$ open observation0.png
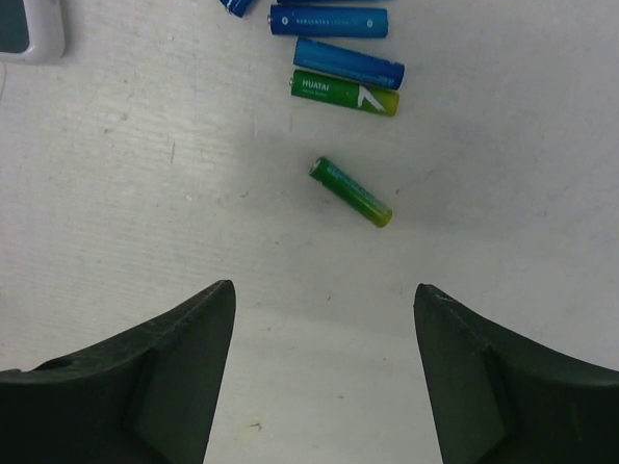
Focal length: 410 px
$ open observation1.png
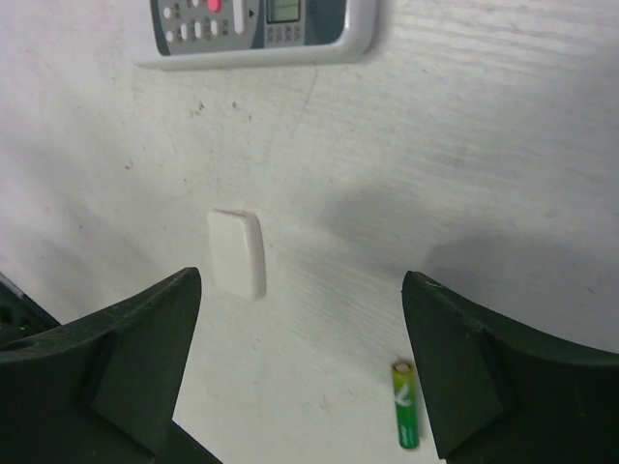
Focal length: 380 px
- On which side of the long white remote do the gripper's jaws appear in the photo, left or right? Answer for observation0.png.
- right
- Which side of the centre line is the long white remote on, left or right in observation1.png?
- left
